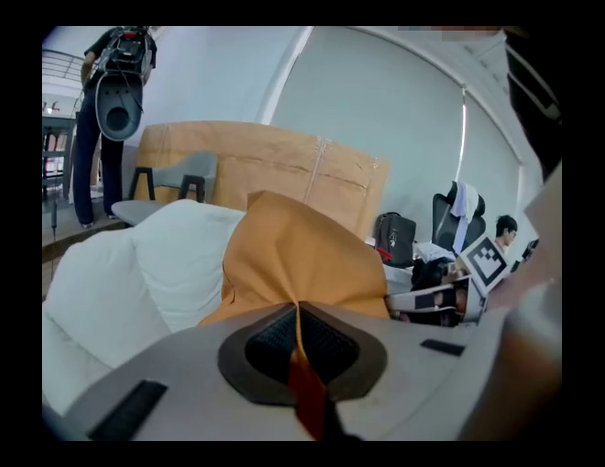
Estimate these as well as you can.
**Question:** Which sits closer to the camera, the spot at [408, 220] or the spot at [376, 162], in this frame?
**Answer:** the spot at [376, 162]

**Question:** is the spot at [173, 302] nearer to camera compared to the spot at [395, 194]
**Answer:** yes

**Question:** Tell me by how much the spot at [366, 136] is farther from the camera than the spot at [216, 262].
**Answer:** approx. 21.4 in

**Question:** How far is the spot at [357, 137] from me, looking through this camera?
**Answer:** approx. 33.4 in

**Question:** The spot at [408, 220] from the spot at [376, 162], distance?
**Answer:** approx. 22.6 in

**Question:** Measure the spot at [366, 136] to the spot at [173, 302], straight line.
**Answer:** approx. 51.3 in

